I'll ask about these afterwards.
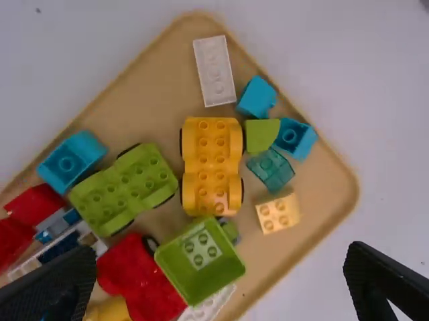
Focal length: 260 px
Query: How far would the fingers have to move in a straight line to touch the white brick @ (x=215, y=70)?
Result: 8.1 inches
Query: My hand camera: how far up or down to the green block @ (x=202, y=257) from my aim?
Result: down: 4.9 inches
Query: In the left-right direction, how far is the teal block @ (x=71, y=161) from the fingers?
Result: left: 5.5 inches
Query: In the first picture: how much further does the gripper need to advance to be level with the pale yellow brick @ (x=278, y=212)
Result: 5.9 inches
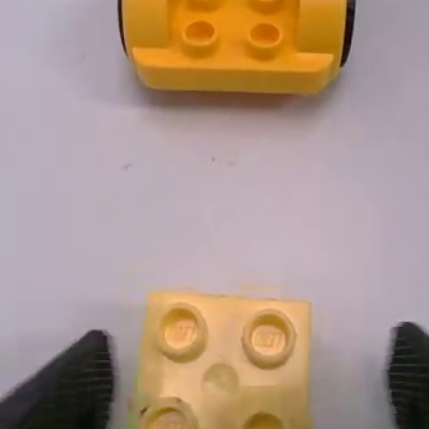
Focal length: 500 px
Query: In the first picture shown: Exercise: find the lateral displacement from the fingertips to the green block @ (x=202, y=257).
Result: left: 0.7 inches
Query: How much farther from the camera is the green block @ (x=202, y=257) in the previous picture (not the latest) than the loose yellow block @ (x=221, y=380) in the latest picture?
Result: 6.6 inches
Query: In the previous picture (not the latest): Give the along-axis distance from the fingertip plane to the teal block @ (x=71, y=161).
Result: 5.9 inches
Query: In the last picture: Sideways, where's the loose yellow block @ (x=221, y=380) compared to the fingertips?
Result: left: 0.2 inches
